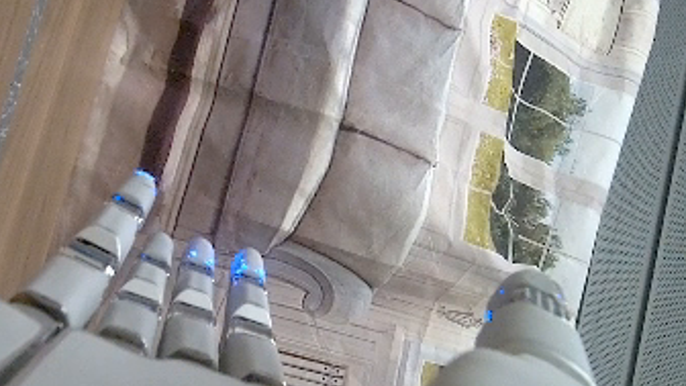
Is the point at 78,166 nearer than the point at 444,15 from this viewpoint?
Yes

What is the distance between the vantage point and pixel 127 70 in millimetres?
571

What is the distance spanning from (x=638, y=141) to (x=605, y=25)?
30.20 inches

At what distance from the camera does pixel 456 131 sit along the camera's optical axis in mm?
701

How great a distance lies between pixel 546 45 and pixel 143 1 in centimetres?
64.0

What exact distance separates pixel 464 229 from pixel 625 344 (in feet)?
3.392

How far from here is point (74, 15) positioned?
1.292 feet

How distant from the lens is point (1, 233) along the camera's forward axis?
1.103 feet

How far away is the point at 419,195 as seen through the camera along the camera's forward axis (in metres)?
0.648

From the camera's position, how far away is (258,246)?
0.581m

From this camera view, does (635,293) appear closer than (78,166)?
No

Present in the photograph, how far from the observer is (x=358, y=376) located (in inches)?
26.17

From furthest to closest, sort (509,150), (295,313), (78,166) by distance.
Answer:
(509,150) → (295,313) → (78,166)

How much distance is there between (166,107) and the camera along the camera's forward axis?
567 millimetres

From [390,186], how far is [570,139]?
393mm

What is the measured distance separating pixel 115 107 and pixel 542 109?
2.209 ft

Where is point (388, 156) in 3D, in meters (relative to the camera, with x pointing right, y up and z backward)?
(0.052, 0.041, -0.637)

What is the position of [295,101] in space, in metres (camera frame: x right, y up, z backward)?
(-0.067, 0.108, -0.609)

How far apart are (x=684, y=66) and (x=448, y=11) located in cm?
125.3

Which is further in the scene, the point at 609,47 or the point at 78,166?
the point at 609,47

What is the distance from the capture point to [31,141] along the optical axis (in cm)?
35.8

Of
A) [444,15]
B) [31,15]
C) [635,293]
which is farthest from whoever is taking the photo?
[635,293]

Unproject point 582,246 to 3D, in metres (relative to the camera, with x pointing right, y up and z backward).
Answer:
(0.373, -0.087, -0.853)
